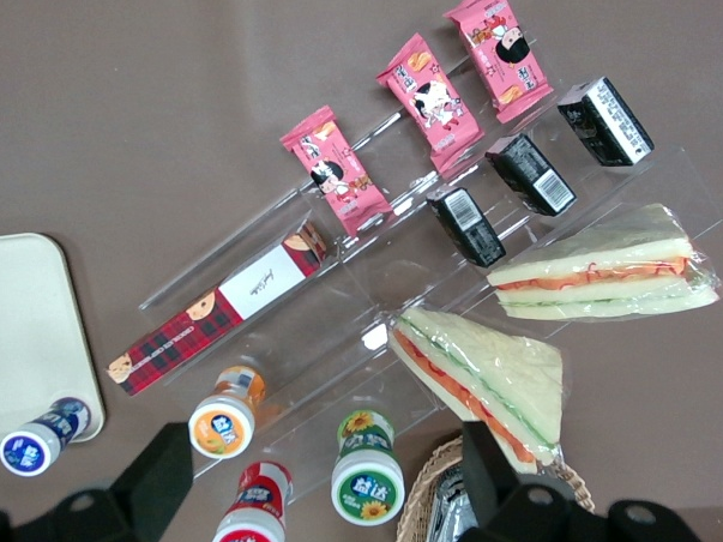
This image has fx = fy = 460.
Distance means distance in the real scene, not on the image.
Operator: How distant is point (625, 288) from point (532, 365)? A rough figure will do.
Robot: 90 mm
Operator: distance from point (58, 212) to point (166, 344)? A rough figure will do.
Robot: 230 mm
Operator: nearer the camera? point (500, 437) or point (58, 212)
Robot: point (500, 437)
